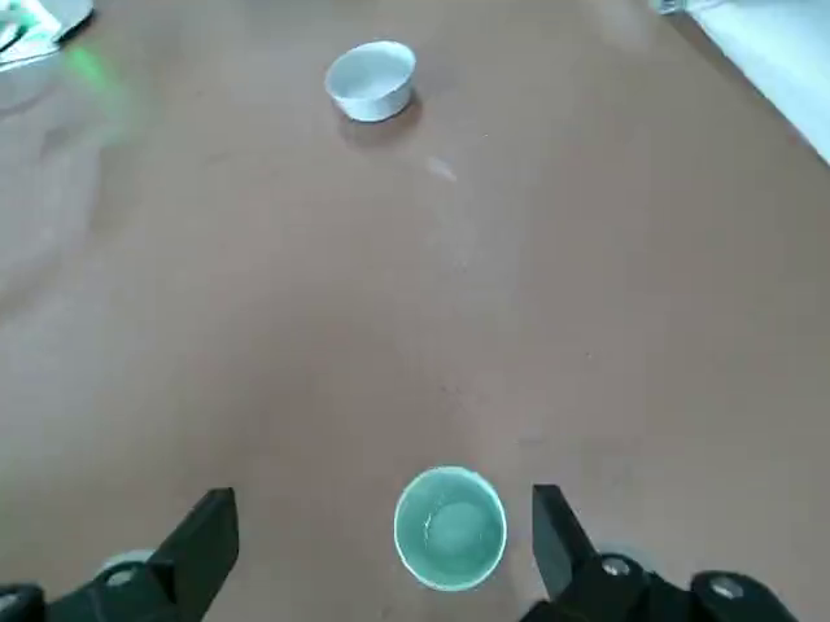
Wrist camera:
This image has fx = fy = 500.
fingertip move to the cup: right by 34 millimeters, down by 140 millimeters, forward by 223 millimeters
